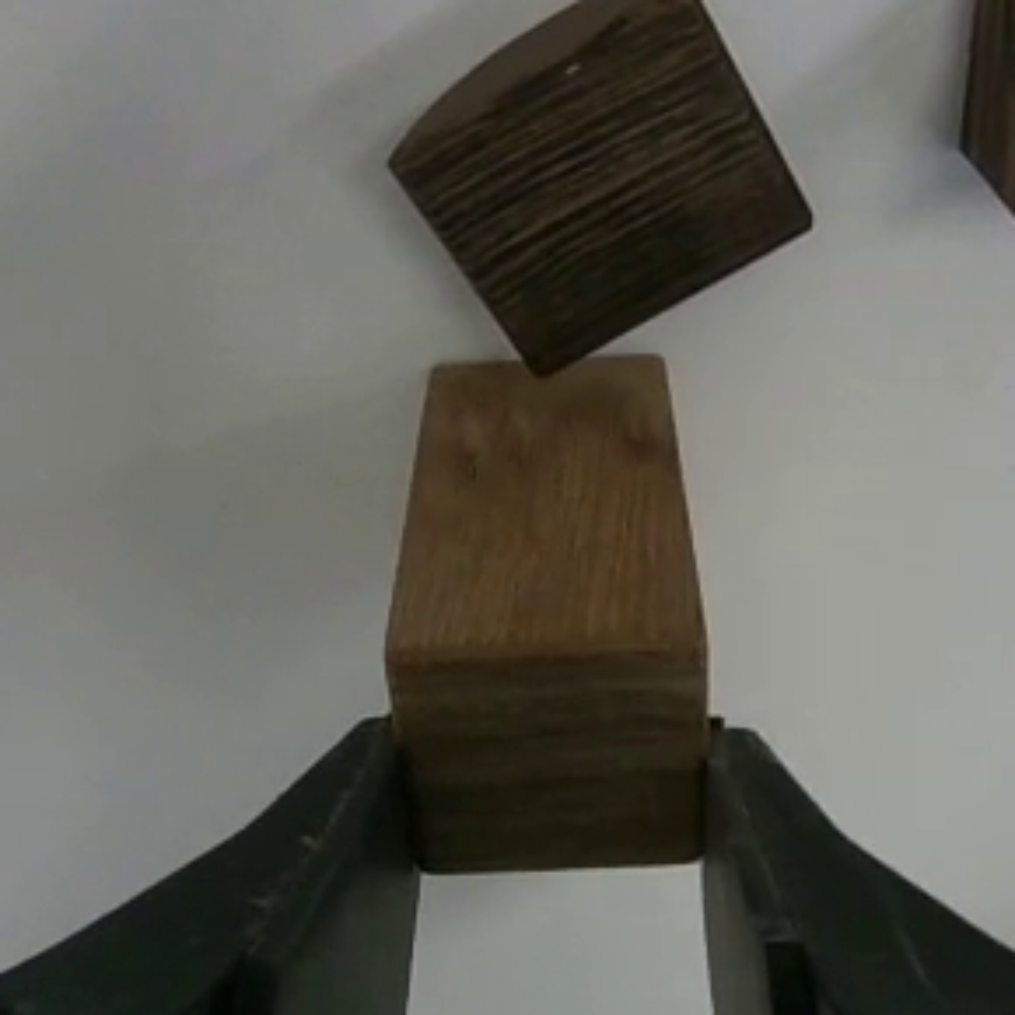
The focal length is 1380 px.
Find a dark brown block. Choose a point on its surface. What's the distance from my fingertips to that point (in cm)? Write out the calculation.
Where the fingertips would meet: pixel (559, 750), depth ~ 14.9 cm
Dark brown block: pixel (596, 173), depth ~ 14.2 cm
Forward = object depth - fingertip depth = 14.2 - 14.9 = -0.7 cm
Right of the fingertips ~ 0.4 cm
Down from the fingertips ~ -6.1 cm
Total distance = sqrt(forward**2 + right**2 + down**2) = sqrt((-0.7)**2 + 0.4**2 + (-6.1)**2) = 6.2 cm
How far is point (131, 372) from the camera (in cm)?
17.0
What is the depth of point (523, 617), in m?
0.13
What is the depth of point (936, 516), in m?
0.19
